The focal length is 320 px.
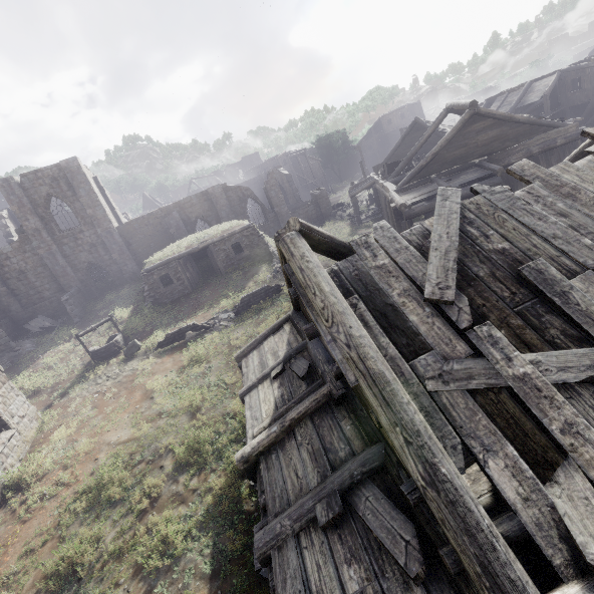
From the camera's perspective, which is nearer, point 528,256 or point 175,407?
point 528,256

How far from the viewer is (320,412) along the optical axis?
20.5 feet

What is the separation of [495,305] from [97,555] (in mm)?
11262

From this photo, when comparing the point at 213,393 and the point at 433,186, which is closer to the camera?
the point at 213,393

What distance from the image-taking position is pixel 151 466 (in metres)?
11.0

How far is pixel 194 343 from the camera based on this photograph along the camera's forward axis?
16.9 meters

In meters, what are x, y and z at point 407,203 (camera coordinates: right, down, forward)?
(5.57, -4.74, 16.23)

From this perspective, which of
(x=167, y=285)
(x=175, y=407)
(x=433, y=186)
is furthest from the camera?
(x=167, y=285)

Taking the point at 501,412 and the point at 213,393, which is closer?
the point at 501,412

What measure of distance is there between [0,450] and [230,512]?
1025cm

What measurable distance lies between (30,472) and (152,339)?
25.9ft

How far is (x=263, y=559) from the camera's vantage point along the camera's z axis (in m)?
4.56

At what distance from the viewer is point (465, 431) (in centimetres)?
359

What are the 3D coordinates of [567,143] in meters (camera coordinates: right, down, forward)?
(13.43, -7.62, 16.09)

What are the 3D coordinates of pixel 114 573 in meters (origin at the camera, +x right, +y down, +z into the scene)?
(-4.58, 6.94, 8.05)

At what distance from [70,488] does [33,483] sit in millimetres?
2016

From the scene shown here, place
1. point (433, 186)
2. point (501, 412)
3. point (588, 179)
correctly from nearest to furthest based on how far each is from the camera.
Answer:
point (501, 412)
point (588, 179)
point (433, 186)

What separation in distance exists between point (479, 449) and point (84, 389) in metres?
19.1

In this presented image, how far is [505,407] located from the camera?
3656mm

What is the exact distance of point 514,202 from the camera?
524 centimetres

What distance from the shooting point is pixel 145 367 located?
16702 mm

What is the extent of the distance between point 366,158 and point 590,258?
6910 centimetres

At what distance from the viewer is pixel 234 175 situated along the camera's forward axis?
69.5 m
